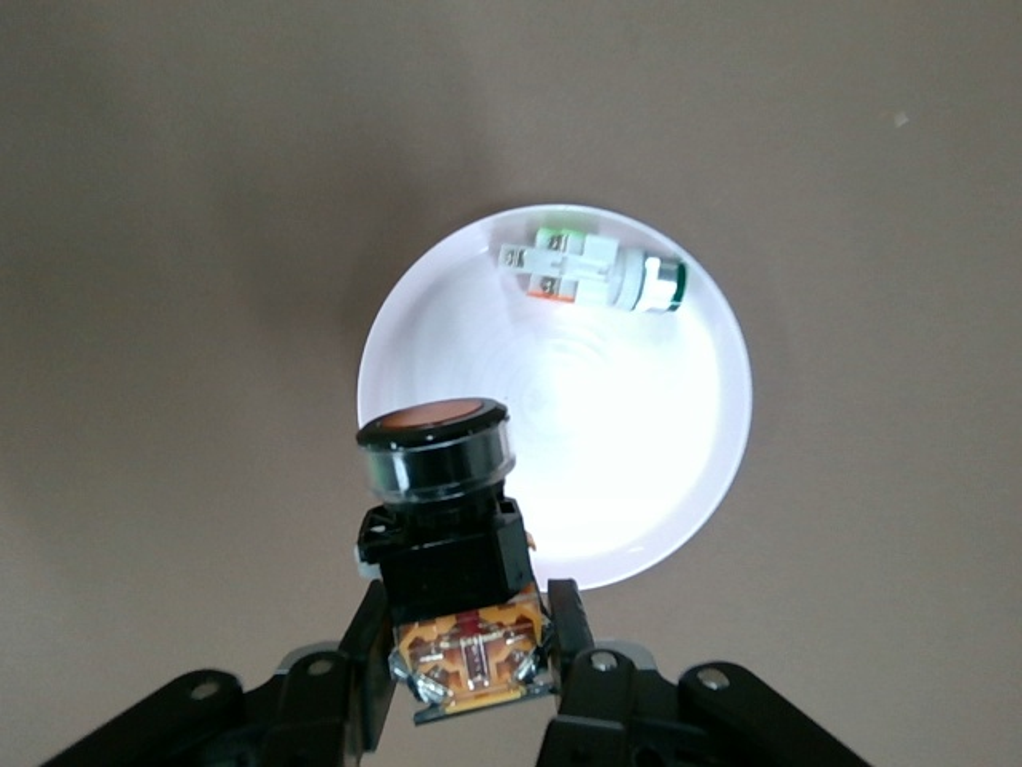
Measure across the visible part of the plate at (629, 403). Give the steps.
True size ≈ 18.3 cm
Opposite edges: (428, 252), (714, 508)
Apparent size = √((714 − 428)² + (508 − 252)²) = 384 px
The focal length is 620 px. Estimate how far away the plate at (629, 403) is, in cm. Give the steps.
Distance = focal length × true size ÷ apparent size = 620 × 18.3 ÷ 384 = 29.5 cm
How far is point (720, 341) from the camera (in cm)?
29.2
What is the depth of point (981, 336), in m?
0.305
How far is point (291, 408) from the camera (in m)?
0.307
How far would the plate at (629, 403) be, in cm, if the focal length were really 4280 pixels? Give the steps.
Distance = focal length × true size ÷ apparent size = 4280 × 18.3 ÷ 384 = 204.0 cm
